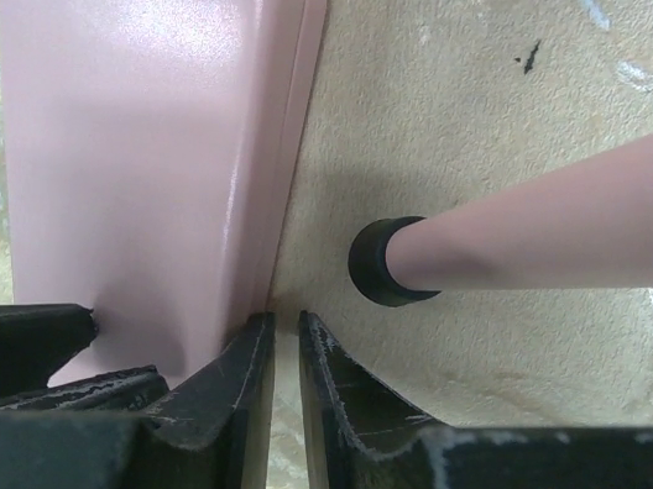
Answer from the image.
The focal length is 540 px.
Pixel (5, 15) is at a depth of 4.6 inches.
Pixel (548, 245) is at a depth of 2.3 inches.
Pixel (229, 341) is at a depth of 5.0 inches.
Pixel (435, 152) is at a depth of 4.9 inches.
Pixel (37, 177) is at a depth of 5.0 inches.
